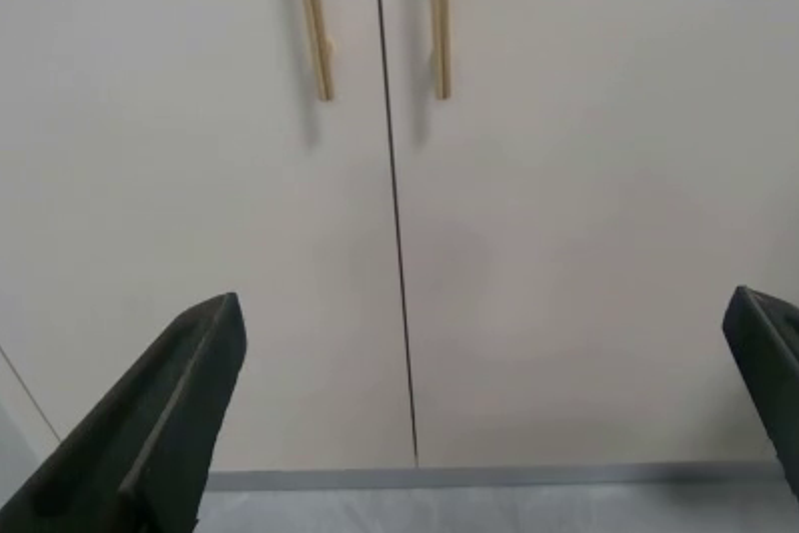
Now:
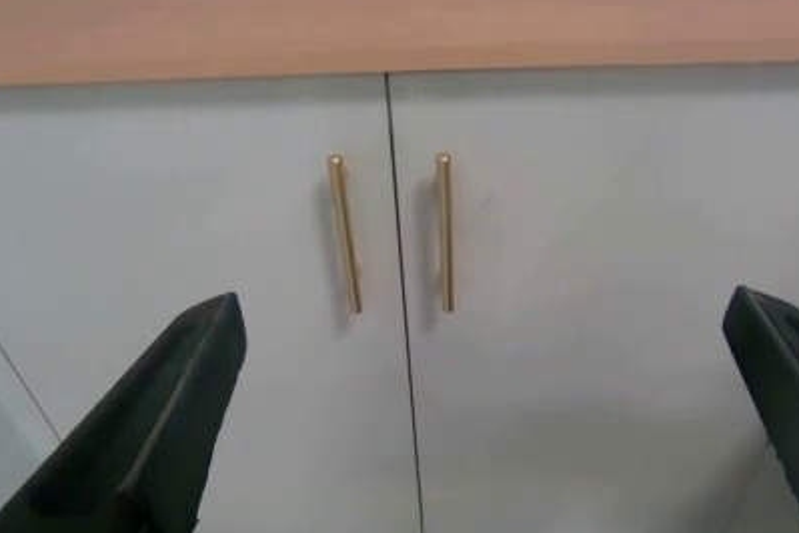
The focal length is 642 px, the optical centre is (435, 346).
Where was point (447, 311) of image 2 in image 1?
[441, 100]
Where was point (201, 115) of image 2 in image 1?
out of view
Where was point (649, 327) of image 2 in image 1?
[692, 143]
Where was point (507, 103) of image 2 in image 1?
out of view
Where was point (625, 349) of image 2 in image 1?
[662, 176]
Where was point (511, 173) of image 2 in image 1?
out of view
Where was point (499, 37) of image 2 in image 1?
out of view
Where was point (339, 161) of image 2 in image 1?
out of view
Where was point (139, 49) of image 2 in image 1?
out of view
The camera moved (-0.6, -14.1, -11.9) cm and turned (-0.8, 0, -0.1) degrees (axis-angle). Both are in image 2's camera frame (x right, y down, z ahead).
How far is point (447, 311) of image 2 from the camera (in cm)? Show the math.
Match in image 1: (441, 100)
Lens distortion: small
With the camera's turn undone = (441, 100) rotated by (0.8, 0, 0.1) degrees = (441, 90)
Shift in y = 90 − 311 = -221 px
Pixels from centre = 90 − 346 = -256 px
Depth = (focal length × move down − pixels from centre × move ahead) ÷ shift = (642 × (-14.1) − (-256) × (-11.9)) ÷ (-221) = (-9052.2 − 3046.4) ÷ (-221) = -12098.6 ÷ (-221) = 54.7 cm
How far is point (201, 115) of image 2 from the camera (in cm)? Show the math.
Match in image 1: out of view, so can't triangulate
Depth by eye ≈ 44.1 cm
